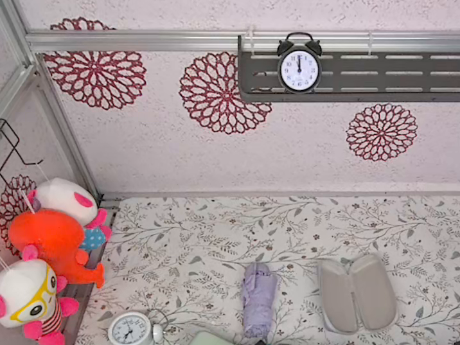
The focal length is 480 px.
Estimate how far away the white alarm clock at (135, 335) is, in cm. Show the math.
Opposite edges: (106, 335), (164, 335)
Real size ≈ 10.9 cm
Apparent size = 164 - 106 = 58 px
Distance from the camera = focal length * real size / apparent size = 480 * 10.9 / 58 = 90.2 cm
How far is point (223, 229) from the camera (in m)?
1.172
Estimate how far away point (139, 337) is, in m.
0.941
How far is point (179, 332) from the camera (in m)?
0.992
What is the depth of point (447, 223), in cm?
118.7
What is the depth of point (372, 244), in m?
1.144
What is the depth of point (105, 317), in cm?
101.8
